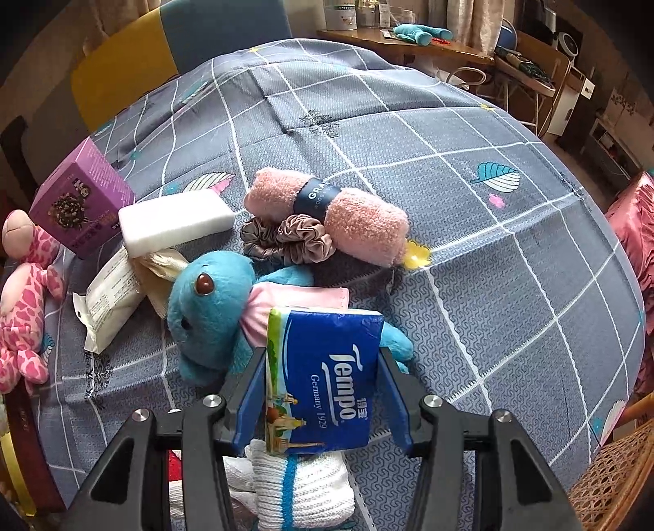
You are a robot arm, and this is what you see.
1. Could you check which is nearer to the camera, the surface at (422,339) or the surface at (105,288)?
The surface at (422,339) is closest.
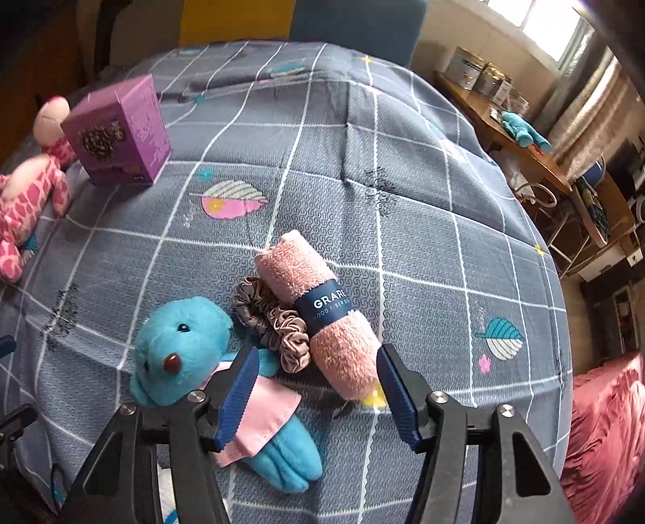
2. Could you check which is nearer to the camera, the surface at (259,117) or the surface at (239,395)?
The surface at (239,395) is closest.
